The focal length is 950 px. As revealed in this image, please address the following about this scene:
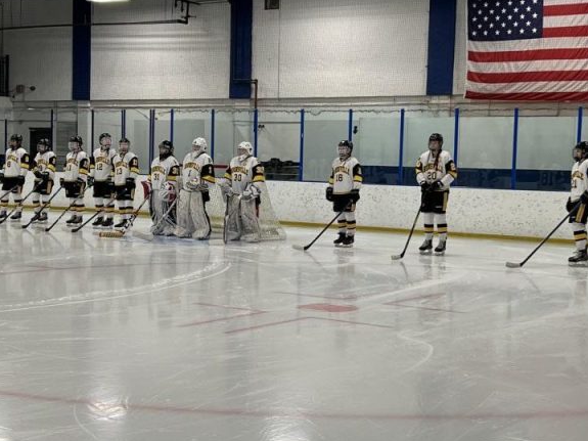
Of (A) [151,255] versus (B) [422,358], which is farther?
(A) [151,255]

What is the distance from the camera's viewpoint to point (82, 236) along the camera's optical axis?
1353cm

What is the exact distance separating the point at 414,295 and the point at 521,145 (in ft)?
24.4

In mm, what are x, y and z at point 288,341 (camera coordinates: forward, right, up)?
(5944, -32, -752)

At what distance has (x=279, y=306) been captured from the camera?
7.39m

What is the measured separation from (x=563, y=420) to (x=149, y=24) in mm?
19088

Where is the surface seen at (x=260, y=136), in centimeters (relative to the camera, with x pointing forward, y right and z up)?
(1913, -68, 169)

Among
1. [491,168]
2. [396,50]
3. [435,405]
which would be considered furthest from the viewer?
[396,50]

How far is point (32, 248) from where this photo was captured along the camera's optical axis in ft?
38.3

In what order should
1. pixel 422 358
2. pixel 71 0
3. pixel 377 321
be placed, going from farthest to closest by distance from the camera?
pixel 71 0 > pixel 377 321 > pixel 422 358

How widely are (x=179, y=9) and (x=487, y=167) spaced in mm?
9376

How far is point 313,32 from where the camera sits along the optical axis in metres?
19.8

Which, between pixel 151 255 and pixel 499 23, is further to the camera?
pixel 499 23

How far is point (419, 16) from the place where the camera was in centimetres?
1845

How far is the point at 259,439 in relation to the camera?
379 centimetres

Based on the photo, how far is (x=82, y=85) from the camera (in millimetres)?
23031

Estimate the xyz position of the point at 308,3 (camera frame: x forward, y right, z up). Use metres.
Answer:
(19.92, 0.30, 4.56)

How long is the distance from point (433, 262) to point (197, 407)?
721 cm

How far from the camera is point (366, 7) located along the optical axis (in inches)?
753

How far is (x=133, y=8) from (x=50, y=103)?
335cm

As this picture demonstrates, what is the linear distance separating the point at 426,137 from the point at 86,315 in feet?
34.1

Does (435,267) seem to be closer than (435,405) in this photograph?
No

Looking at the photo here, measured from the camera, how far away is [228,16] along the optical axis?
68.7 feet
